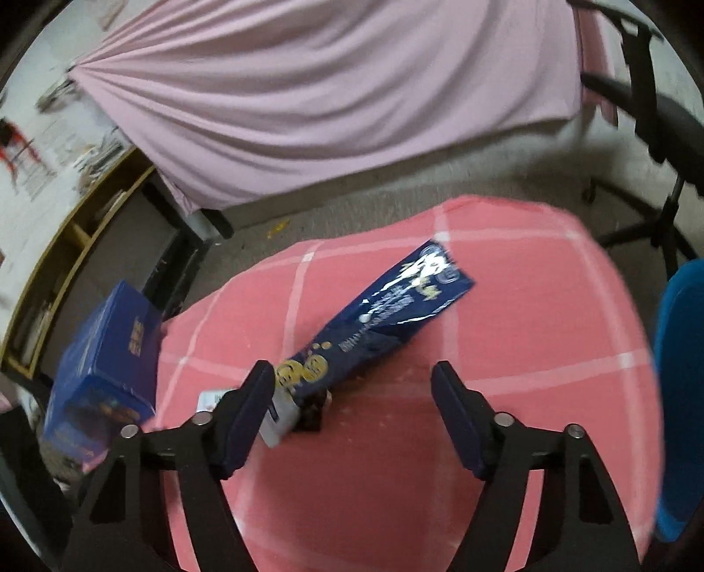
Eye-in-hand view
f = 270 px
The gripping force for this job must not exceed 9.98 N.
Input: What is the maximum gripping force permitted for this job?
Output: 9.98 N
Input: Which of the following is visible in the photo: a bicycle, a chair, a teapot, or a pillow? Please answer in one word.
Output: Chair
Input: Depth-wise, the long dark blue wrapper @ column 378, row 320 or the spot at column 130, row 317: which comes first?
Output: long dark blue wrapper @ column 378, row 320
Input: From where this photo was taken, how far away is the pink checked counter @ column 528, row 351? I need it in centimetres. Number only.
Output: 11.3
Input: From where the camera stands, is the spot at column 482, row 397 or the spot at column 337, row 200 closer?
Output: spot at column 482, row 397
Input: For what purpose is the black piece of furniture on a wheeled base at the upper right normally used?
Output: It is normally used for sitting, typically at a desk.
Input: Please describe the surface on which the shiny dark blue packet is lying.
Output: The packet is lying on a pinkish-red surface with a pattern of pale crossing lines.
